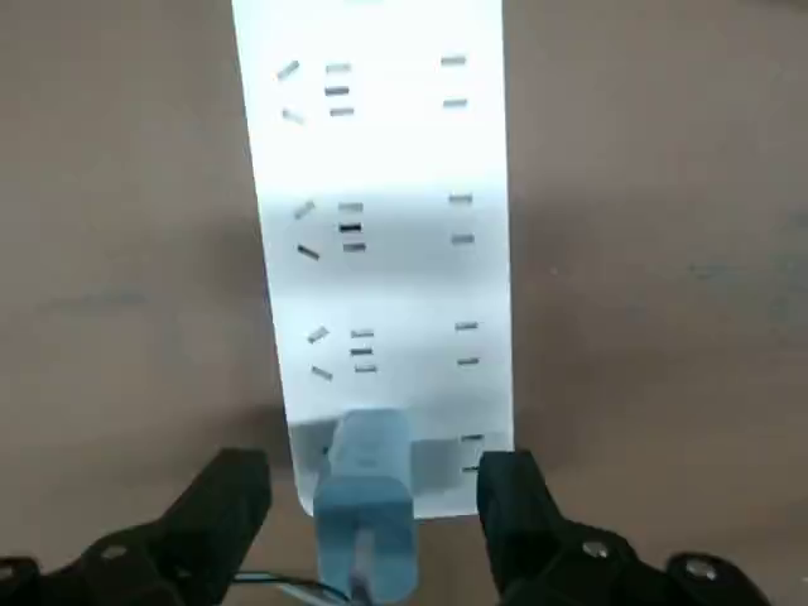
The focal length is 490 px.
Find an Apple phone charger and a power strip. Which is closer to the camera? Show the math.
Apple phone charger: pixel (366, 500), depth: about 13.2 cm
Power strip: pixel (379, 229), depth: about 15.7 cm
Comparison: 13.2 < 15.7
Closer: Apple phone charger
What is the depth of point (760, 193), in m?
0.18
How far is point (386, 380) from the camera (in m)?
0.17
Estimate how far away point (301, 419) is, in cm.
17.0
